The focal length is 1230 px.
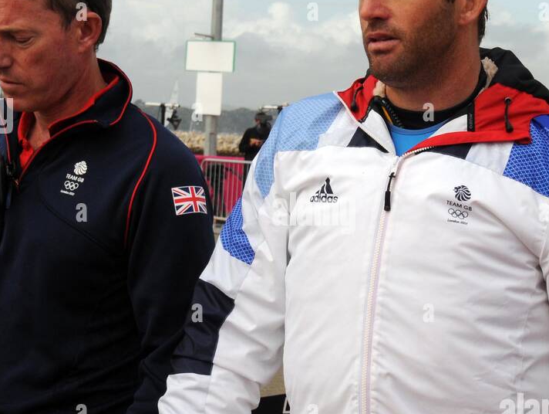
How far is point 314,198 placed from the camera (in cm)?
245

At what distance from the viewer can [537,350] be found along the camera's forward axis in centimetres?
231

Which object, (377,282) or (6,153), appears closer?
(377,282)

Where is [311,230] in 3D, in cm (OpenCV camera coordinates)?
(7, 5, 243)

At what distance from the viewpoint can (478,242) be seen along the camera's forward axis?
2285 mm

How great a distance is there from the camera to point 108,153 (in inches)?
114

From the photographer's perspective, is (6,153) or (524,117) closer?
(524,117)

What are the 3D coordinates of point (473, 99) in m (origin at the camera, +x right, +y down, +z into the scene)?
(0.40, -0.22, 2.47)

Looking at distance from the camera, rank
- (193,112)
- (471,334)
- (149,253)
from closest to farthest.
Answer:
(471,334), (149,253), (193,112)

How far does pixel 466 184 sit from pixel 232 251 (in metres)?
0.51

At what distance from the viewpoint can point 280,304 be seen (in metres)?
2.51

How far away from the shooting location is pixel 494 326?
7.46 feet

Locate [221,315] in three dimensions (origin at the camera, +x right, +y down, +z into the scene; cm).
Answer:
(-11, 22, 247)

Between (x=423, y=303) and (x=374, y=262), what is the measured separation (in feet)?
0.41

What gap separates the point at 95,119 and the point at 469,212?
102 centimetres

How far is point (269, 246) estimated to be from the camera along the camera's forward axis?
2512 millimetres

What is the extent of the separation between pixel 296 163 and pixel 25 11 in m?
0.80

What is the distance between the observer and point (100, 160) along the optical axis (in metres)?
2.88

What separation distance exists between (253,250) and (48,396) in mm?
618

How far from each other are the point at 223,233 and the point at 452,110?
54 centimetres

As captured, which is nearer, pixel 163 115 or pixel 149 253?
pixel 149 253

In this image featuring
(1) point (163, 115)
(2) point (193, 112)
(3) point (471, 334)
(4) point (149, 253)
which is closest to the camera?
(3) point (471, 334)

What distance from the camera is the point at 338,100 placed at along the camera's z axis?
259 cm
